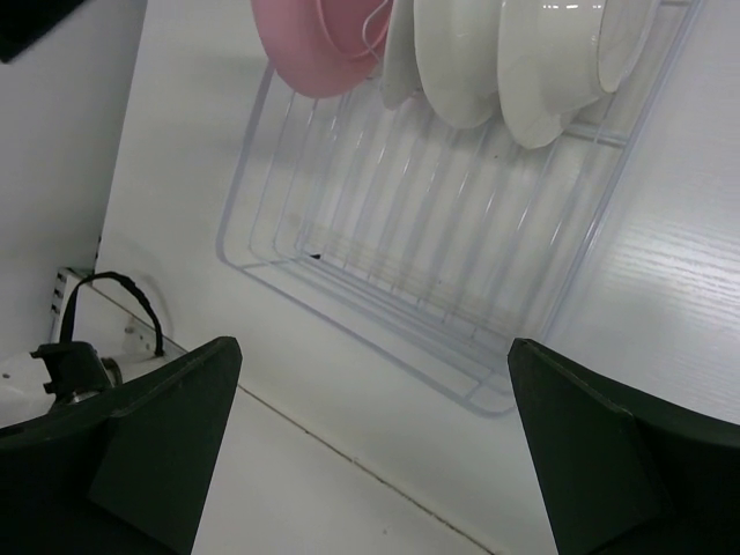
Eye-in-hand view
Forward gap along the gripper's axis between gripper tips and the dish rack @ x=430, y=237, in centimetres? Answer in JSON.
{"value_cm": 23.9}

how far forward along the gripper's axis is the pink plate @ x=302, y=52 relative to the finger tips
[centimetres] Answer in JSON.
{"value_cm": 28.5}

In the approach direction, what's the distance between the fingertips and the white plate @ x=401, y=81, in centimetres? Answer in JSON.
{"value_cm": 23.9}

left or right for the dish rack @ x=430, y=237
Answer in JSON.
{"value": "right"}

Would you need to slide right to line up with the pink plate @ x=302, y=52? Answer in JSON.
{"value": false}

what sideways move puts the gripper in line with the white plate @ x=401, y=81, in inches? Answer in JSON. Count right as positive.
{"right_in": 0.9}

